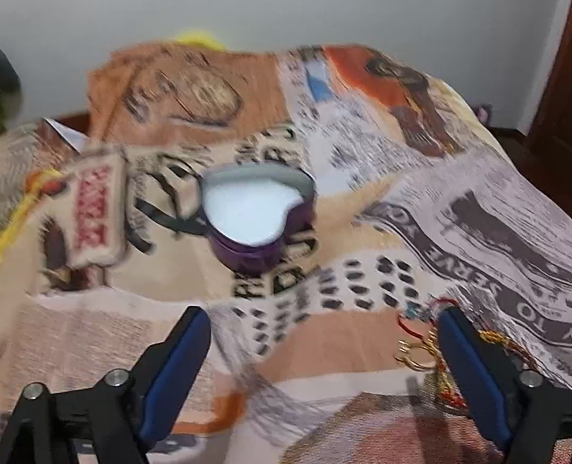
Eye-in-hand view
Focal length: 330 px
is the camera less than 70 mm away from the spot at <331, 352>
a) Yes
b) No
b) No
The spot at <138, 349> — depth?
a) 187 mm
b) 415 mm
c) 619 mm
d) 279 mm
a) 187 mm
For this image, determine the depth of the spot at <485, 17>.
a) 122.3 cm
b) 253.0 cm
a) 122.3 cm
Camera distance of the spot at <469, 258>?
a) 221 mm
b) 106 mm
a) 221 mm
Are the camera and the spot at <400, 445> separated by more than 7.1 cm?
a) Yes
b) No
a) Yes
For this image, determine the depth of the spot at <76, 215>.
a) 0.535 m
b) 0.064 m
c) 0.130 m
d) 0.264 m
d) 0.264 m
